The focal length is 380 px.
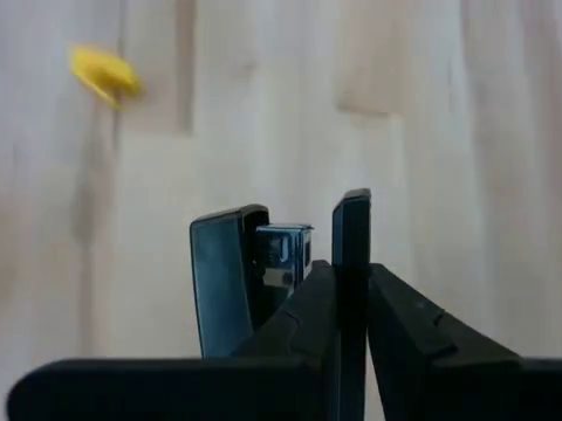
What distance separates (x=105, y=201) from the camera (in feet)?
0.83

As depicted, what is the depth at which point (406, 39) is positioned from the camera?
28.8cm

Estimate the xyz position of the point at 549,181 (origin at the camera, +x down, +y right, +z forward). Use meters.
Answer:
(-0.021, 0.199, 0.262)

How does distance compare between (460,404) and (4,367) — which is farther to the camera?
(4,367)

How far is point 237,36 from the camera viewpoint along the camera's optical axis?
285 mm

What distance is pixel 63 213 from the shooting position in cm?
25.2

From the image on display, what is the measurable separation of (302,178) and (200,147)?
0.07 meters

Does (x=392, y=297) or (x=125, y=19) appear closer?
(x=392, y=297)

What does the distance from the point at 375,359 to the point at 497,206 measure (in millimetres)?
219

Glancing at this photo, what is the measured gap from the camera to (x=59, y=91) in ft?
0.89

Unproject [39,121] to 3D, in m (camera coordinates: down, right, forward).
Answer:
(-0.059, -0.159, 0.266)

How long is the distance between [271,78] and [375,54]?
0.08 meters

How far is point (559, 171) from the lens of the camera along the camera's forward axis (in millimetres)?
264

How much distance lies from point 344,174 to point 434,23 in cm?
15.0

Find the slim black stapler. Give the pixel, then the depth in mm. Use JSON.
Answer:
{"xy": [225, 281], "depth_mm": 122}

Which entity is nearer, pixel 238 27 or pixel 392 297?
pixel 392 297

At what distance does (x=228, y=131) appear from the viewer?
0.875ft

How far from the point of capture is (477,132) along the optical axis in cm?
27.0
